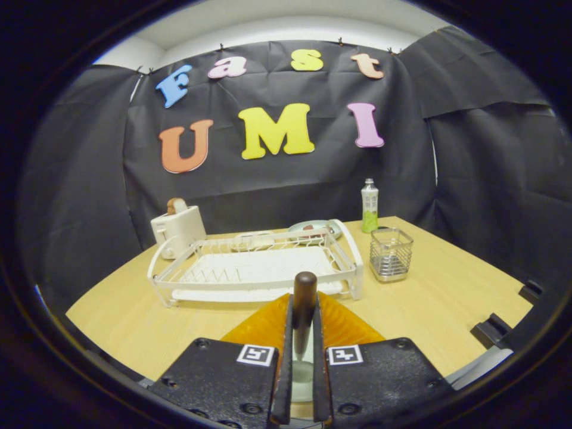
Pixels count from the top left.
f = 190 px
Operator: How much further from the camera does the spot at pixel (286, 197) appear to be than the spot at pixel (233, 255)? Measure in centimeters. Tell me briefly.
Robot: The spot at pixel (286, 197) sits 34.9 cm further back.
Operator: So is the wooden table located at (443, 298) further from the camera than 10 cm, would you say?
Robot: yes
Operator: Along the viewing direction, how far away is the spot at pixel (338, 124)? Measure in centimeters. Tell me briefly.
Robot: I'd say 82.5 cm.
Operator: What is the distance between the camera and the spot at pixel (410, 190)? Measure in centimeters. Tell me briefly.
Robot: That's 86.9 cm.
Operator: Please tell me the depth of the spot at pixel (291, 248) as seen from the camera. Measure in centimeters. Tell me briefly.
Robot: Maybe 58.8 cm.
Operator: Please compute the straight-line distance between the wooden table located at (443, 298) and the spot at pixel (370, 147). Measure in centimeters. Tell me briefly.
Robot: That's roughly 84.8 cm.
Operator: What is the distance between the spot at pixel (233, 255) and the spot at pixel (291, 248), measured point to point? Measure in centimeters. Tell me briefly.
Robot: That's roughly 17.9 cm.
